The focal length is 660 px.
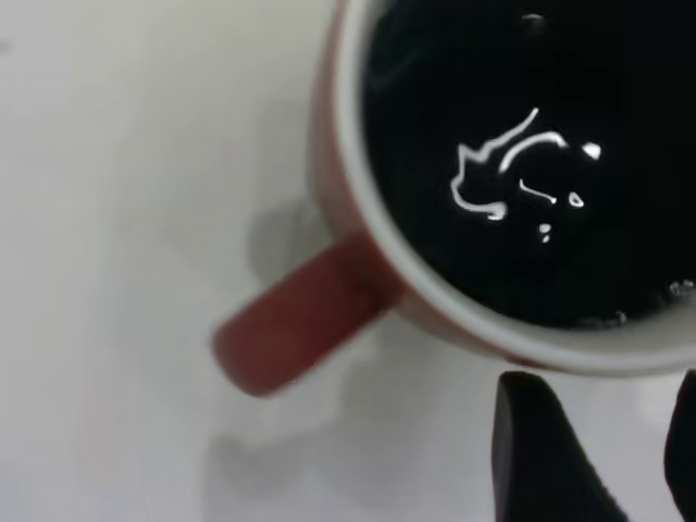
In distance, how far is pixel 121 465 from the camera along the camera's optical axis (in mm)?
195

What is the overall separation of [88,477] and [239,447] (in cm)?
4.5

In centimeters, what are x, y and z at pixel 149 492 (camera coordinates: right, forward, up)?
(-6.0, 19.5, -6.5)

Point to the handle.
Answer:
(299, 332)

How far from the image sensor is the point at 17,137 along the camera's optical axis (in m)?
0.20

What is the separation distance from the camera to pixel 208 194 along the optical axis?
19.4 cm

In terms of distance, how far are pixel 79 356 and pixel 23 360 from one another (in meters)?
0.02

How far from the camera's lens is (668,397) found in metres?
0.19

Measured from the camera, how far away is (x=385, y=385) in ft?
0.63

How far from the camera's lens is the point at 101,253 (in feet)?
0.64

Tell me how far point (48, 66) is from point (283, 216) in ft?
0.27

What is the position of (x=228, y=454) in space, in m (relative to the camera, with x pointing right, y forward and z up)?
(-0.037, 0.195, -0.054)

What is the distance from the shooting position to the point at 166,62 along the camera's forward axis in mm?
195

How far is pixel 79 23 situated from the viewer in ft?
0.64

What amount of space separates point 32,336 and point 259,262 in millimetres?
69
